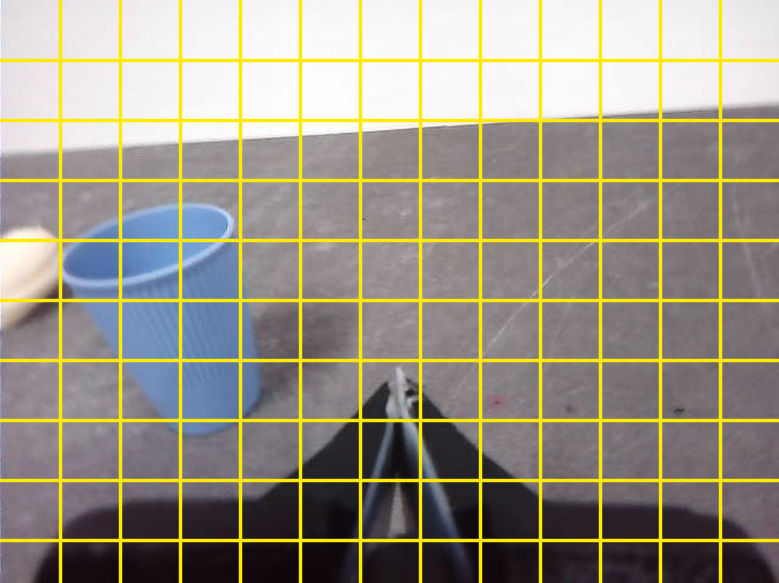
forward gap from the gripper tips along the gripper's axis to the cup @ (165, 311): 111 mm.
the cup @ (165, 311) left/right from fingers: 104 mm to the left.
